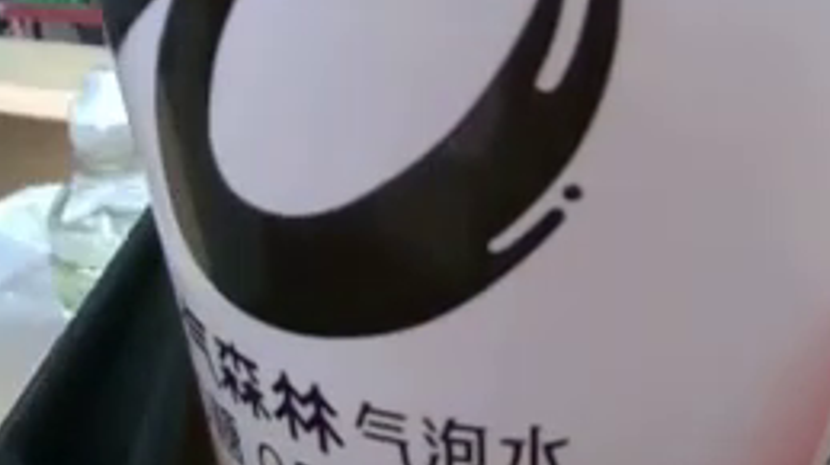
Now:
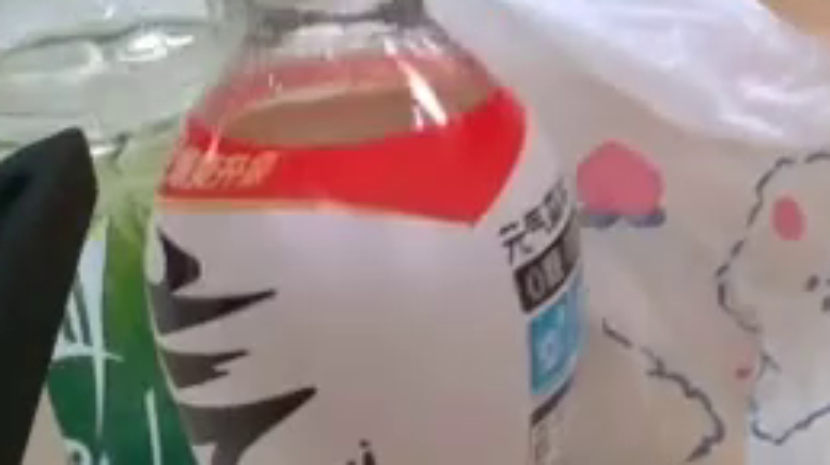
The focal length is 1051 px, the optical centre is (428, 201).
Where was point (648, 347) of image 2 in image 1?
hidden
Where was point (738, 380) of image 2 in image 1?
hidden
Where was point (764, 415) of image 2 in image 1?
out of view
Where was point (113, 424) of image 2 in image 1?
hidden
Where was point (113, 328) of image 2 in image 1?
hidden
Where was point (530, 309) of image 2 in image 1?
moved
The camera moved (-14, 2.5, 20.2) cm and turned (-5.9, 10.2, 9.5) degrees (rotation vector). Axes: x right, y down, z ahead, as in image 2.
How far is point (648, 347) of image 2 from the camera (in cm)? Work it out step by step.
Match in image 1: hidden, so can't triangulate
Depth by eye ~ 31.5 cm
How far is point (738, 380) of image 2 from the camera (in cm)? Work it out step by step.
Match in image 1: hidden, so can't triangulate
Depth by eye ~ 28.1 cm
